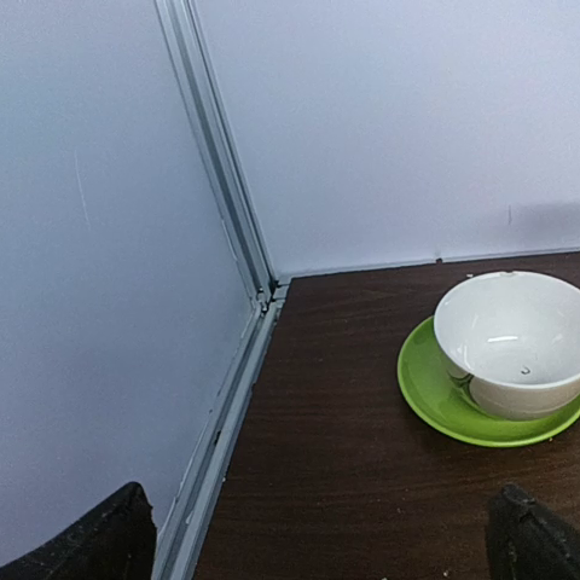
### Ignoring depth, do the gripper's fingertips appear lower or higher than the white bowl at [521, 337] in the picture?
In the picture, the gripper's fingertips appear lower than the white bowl at [521, 337].

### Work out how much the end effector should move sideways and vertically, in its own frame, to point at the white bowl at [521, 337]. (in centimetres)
The gripper should go 15.3 centimetres right and 5.4 centimetres down.

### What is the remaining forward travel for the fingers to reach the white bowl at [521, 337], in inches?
Close to 7.2 inches.

